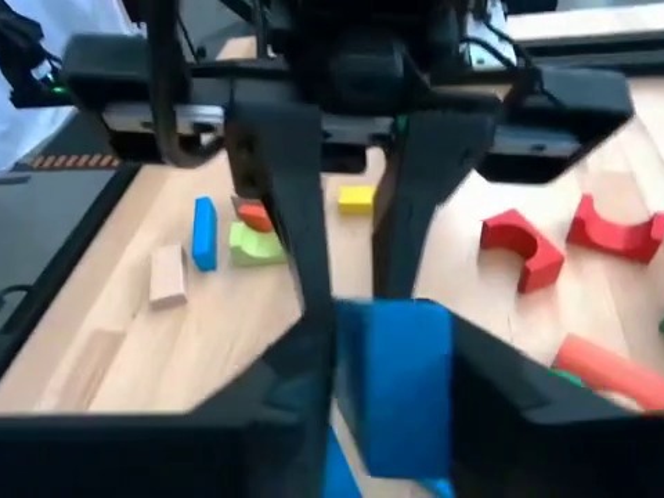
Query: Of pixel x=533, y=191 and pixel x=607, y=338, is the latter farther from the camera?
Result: no
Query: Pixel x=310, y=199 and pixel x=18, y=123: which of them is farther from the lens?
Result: pixel x=18, y=123
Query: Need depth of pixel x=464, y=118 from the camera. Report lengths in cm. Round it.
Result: approximately 14 cm
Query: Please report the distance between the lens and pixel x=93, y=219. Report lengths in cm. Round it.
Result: approximately 47 cm
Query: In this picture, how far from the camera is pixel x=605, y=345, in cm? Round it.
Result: approximately 31 cm
